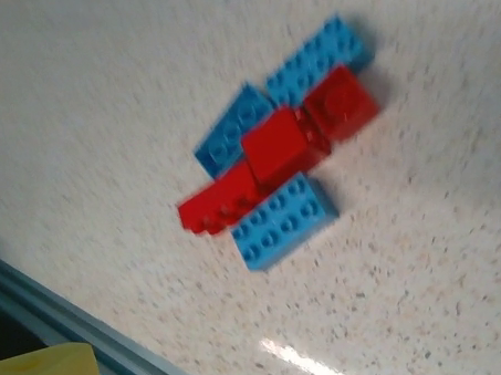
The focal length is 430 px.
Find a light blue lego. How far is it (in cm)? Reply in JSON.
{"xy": [298, 210], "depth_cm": 25.6}
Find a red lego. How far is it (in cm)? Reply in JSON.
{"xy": [340, 104], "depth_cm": 24.7}
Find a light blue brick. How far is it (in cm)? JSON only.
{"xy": [334, 44], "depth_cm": 25.7}
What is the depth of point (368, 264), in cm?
25.2
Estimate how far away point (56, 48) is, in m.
0.449
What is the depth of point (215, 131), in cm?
29.5
